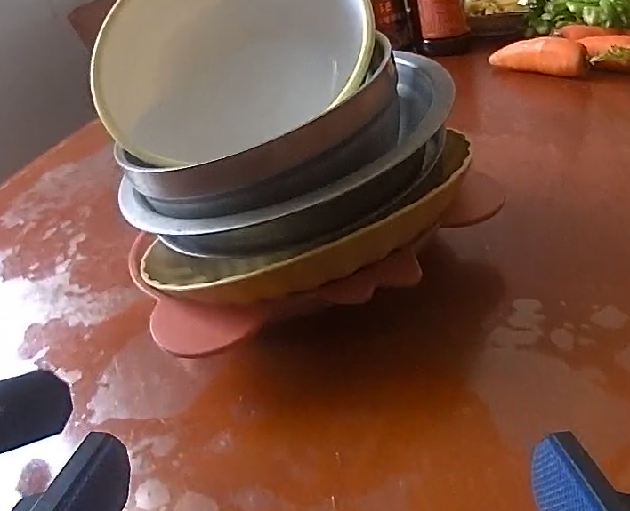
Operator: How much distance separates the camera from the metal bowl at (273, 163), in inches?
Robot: 6.8
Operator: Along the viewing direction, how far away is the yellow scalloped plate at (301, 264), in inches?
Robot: 7.0
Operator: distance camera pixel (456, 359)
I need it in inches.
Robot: 7.6
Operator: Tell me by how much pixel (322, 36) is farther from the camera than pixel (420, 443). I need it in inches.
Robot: 2.1
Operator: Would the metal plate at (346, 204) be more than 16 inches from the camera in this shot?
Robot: no
